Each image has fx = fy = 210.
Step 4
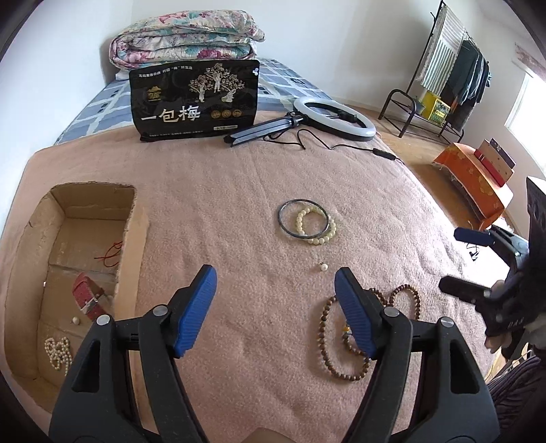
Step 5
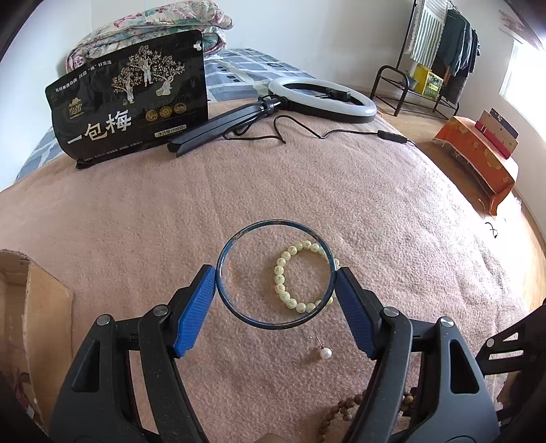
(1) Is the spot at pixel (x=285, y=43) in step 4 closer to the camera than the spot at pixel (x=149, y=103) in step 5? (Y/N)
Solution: N
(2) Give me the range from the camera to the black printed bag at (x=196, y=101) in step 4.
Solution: approx. 31.9 cm
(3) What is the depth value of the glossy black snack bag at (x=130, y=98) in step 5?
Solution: approx. 19.2 cm
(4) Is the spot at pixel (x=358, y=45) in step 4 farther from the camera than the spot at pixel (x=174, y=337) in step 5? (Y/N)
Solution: Y
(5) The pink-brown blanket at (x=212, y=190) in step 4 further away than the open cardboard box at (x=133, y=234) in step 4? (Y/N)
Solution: Y
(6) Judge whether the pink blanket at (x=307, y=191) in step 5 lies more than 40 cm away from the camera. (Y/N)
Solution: N
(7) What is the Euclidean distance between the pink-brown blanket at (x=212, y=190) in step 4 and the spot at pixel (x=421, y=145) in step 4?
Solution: approx. 208.0 cm
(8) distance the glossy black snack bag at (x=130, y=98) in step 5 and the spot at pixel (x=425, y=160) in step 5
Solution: approx. 50.4 cm
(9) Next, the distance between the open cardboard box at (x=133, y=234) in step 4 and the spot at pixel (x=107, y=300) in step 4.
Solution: approx. 8.2 cm
